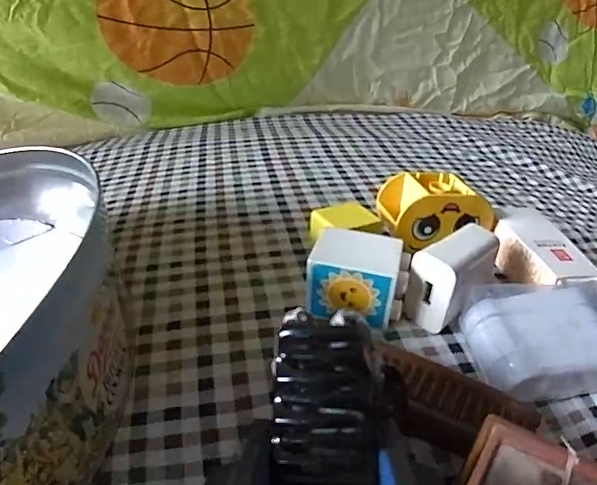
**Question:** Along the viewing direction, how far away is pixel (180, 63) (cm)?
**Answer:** It's about 38.9 cm away.

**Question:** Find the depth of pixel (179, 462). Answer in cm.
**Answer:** Depth: 12.5 cm.

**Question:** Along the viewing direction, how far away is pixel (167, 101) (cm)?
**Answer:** Approximately 41.9 cm.

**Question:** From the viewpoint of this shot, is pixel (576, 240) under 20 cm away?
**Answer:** No.

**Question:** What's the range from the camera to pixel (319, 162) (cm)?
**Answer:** Its depth is about 35.2 cm.

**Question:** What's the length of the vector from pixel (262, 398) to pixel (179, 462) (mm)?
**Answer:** They're about 40 mm apart.

